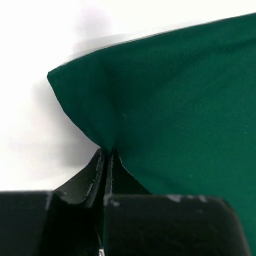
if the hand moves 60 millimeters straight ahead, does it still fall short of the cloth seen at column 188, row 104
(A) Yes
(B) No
B
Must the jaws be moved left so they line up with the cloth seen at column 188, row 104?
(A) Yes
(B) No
B
